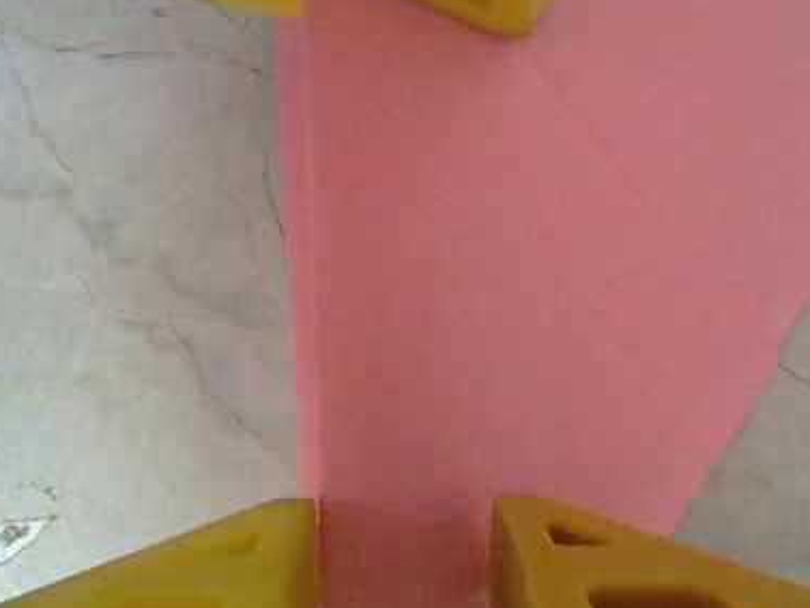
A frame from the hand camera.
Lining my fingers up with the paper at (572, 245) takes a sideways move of 2 centimeters right.
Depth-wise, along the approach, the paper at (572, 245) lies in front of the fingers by 3 centimeters.
